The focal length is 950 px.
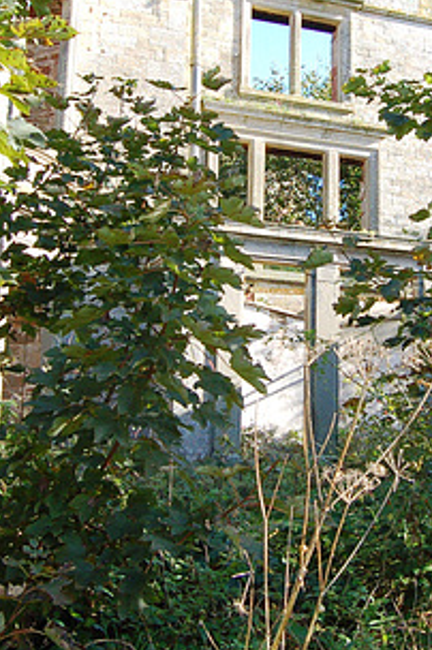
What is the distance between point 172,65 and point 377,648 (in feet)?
31.6

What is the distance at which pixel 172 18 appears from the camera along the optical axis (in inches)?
491

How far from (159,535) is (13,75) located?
145 cm

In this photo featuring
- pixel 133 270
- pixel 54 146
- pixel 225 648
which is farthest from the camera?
pixel 225 648

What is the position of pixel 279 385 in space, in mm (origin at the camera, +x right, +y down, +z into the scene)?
(807, 762, 12101)

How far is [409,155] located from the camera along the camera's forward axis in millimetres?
13526

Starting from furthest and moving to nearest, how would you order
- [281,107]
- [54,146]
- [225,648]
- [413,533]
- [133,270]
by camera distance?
[281,107]
[413,533]
[225,648]
[54,146]
[133,270]

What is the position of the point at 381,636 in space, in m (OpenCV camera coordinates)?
(0.73, 1.36, 4.25)

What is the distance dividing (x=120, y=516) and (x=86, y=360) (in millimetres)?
520

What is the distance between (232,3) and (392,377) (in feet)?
32.3

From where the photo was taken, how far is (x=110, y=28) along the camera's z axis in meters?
12.2

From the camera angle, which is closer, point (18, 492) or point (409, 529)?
point (18, 492)

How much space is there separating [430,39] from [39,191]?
1180cm

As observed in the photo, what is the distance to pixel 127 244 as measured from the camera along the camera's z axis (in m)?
2.93

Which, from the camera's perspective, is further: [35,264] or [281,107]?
[281,107]

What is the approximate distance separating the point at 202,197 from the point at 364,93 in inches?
52.6

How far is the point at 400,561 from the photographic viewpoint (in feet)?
16.0

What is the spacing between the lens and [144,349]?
2.83 metres

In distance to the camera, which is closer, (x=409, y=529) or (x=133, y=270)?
(x=133, y=270)

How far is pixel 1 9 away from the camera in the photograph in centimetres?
270

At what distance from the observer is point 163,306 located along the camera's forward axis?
107 inches

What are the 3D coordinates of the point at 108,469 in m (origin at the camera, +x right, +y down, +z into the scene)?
(-0.34, 0.46, 3.13)

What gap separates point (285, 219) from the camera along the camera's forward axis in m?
15.9
